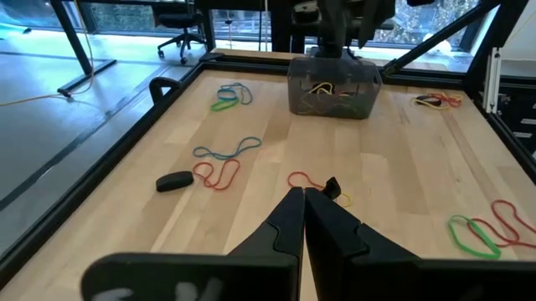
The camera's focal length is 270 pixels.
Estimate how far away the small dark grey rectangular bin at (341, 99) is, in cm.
54.6
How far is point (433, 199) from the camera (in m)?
0.419
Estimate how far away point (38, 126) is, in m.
2.106
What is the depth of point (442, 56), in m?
2.913
